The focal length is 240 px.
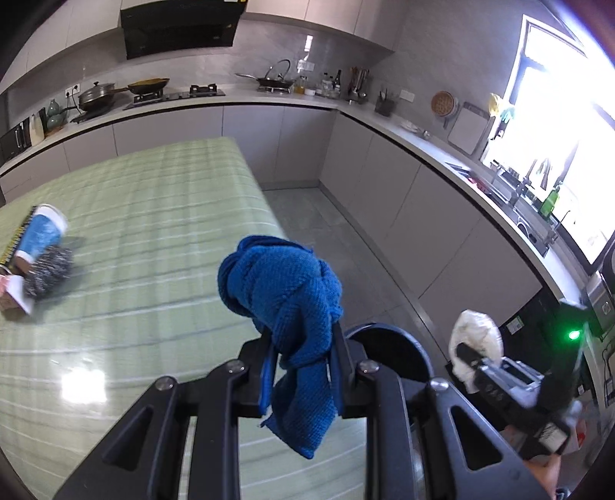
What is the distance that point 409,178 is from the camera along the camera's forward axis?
1.162 meters

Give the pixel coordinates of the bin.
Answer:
(388, 346)

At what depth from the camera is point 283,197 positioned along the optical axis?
1885 mm

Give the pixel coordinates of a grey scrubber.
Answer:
(48, 273)

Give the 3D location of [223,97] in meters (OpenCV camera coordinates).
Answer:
(-0.505, -1.054, 1.182)

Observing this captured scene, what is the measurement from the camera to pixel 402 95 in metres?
1.497

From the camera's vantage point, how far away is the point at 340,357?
0.269 feet

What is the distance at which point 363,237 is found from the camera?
165.5 cm

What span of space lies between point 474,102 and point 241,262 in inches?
71.95

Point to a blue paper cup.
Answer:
[40, 234]

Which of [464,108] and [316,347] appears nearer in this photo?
[316,347]

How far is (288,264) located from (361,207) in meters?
1.618

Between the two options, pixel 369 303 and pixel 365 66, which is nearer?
pixel 369 303

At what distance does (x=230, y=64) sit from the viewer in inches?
53.09

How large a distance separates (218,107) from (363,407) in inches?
64.34

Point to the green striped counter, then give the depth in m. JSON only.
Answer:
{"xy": [153, 230], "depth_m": 0.255}

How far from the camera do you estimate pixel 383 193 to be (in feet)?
4.513

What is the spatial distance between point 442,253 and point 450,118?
1.042m

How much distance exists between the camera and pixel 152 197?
0.983 ft

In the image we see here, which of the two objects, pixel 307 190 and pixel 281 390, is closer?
pixel 281 390

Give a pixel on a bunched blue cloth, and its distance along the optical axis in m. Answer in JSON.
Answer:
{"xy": [280, 292], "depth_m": 0.094}

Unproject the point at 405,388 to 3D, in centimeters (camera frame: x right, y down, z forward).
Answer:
(3.7, 4.4, 6.9)
